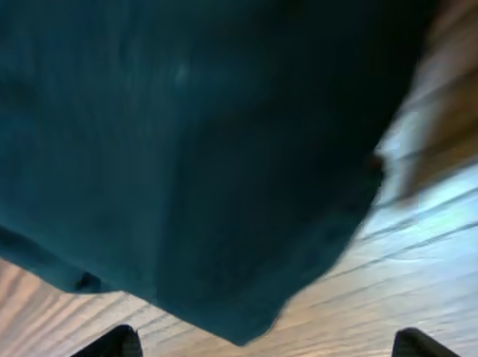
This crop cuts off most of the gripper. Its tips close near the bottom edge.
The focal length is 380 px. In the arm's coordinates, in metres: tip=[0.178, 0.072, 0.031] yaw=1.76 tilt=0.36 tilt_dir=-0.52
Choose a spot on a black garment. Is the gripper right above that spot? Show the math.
Black garment: pixel (140, 134)
Where the gripper would land: (291, 251)
Gap right in the picture ≈ -0.047 m
Gap up in the picture ≈ 0.033 m
Picture right, in the arm's axes = (cos(yaw), sin(yaw)) = (cos(1.76), sin(1.76)) = (-0.188, 0.982)
Picture up, in the arm's axes = (-sin(yaw), cos(yaw)) = (-0.982, -0.188)
Move = gap right × picture right + gap up × picture up = -0.047 × (-0.188, 0.982) + 0.033 × (-0.982, -0.188) = (-0.024, -0.052) m
New position = tip + move = (0.178, 0.072) + (-0.024, -0.052) = (0.154, 0.020) m
Distance to move = √((-0.024)² + (-0.052)²) = 0.057 m
Lined up (within 0.02 m)? 0.057 ≥ 0.02, so no
